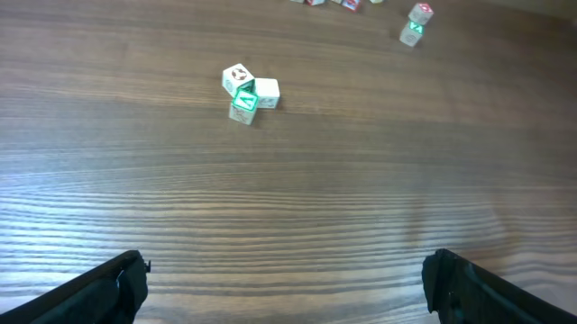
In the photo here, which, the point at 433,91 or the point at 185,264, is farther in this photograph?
the point at 433,91

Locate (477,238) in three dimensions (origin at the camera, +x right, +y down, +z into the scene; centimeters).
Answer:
(26.5, 10.7, 40.8)

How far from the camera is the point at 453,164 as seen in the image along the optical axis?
45.8cm

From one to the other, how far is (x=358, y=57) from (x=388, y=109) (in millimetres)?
113

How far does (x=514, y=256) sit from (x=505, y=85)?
369 millimetres

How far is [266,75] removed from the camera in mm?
440

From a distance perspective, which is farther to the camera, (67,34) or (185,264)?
(67,34)

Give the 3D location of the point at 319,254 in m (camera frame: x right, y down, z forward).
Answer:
(0.035, 0.107, 0.340)

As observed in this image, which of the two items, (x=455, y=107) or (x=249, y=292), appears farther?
(x=455, y=107)

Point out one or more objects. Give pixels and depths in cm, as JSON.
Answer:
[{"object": "group", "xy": [248, 93], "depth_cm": 37.8}]

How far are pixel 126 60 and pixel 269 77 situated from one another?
0.194 meters

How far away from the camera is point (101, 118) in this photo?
0.344 m

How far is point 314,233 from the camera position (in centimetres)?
35.0

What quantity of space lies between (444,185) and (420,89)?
0.606 feet

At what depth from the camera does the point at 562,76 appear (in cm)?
67.0

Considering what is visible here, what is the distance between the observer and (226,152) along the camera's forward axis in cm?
36.7

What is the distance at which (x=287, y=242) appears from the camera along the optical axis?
33.6 centimetres

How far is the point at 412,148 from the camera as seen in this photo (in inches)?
17.76
